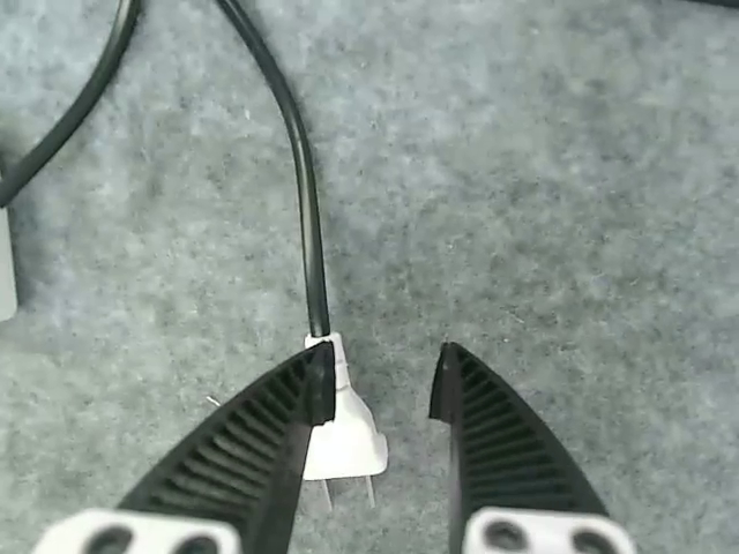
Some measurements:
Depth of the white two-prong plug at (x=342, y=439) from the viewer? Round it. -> About 14 centimeters.
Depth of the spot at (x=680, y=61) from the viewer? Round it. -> About 14 centimeters.
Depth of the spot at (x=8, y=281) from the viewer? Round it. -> About 14 centimeters.
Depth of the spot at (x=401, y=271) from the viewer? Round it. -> About 15 centimeters.
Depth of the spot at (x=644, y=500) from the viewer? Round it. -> About 16 centimeters.
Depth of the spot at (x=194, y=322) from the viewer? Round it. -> About 15 centimeters.
